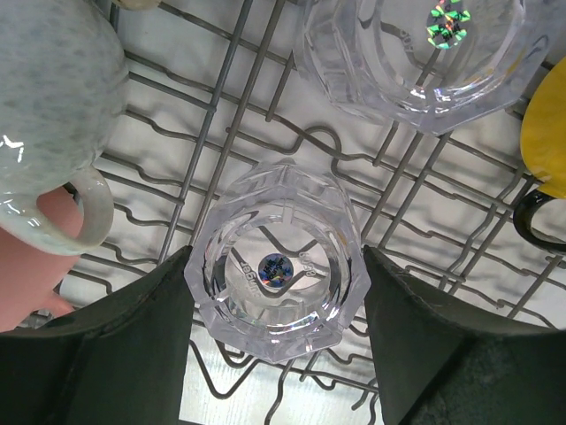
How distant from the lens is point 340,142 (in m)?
0.206

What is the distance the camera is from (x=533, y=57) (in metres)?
0.103

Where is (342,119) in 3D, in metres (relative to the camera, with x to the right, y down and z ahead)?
(0.033, -0.054, 0.200)

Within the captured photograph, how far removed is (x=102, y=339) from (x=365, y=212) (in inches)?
7.13

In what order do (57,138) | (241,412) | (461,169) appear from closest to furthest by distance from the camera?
(57,138)
(461,169)
(241,412)

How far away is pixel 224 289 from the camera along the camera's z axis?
0.127m

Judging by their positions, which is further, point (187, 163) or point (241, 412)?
point (241, 412)

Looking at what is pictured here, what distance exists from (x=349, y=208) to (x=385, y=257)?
0.286ft

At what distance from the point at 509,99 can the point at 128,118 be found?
0.594 feet

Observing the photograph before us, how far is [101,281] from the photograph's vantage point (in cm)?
23.2

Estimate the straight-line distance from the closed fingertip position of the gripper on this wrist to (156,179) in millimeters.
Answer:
97

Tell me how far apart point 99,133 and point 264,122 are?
9.2cm

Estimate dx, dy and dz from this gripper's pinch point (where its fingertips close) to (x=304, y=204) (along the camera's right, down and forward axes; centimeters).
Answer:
(0.9, -2.1, -2.7)

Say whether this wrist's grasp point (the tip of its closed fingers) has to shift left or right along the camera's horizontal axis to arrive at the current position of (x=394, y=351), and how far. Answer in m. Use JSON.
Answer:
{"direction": "right", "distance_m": 0.036}

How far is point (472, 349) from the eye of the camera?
6.1cm

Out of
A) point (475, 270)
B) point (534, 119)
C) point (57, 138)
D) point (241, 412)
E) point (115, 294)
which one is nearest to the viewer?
point (115, 294)

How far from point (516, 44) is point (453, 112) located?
0.99 inches

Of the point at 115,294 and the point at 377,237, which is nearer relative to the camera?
the point at 115,294

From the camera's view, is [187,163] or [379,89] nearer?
[379,89]

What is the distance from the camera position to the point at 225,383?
0.279 metres

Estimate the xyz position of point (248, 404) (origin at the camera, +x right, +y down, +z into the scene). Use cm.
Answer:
(-3.2, 16.3, 29.2)

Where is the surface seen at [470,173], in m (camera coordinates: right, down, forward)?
(0.119, -0.025, 0.219)

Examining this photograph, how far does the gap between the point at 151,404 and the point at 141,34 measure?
6.70 inches

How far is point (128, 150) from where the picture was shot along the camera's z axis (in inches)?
7.84

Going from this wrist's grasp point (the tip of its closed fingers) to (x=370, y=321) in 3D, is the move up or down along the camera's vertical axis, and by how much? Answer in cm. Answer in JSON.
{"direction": "down", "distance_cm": 2.3}

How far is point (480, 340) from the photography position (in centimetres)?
5.8

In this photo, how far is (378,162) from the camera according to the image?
210 mm
